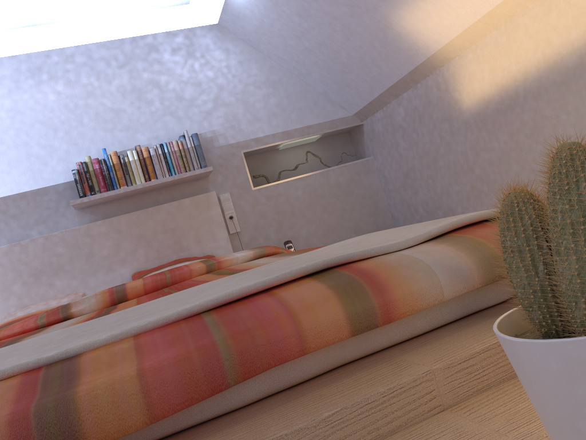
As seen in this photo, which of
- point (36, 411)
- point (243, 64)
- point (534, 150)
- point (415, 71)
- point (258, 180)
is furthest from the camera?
point (258, 180)

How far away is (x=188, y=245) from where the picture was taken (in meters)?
3.44

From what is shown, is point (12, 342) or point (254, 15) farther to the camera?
point (254, 15)

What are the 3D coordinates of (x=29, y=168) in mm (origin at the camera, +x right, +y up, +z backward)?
(-1714, 337, -3300)

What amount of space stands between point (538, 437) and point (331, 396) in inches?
9.4

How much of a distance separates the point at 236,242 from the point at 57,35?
72.9 inches

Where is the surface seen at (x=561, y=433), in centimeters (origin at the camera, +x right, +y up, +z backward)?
(22, -17, -41)

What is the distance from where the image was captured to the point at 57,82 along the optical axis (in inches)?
134

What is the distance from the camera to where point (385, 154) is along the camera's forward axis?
12.6ft

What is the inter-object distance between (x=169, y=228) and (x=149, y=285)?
110 centimetres

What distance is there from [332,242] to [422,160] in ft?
3.00

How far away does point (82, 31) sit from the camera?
349cm

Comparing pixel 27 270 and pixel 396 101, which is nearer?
pixel 27 270

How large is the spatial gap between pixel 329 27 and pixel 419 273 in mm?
2724

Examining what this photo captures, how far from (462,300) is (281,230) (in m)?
2.96

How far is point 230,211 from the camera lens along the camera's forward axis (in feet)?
11.9

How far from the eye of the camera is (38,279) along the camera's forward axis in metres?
3.15

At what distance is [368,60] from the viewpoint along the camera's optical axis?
3265 mm

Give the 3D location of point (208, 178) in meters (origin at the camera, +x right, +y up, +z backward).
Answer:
(-0.61, 0.30, -3.63)

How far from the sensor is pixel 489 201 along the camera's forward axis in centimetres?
291

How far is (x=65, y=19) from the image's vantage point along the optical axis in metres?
3.44

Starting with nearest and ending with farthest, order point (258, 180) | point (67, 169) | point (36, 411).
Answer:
point (36, 411)
point (67, 169)
point (258, 180)

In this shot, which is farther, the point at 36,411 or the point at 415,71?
the point at 415,71
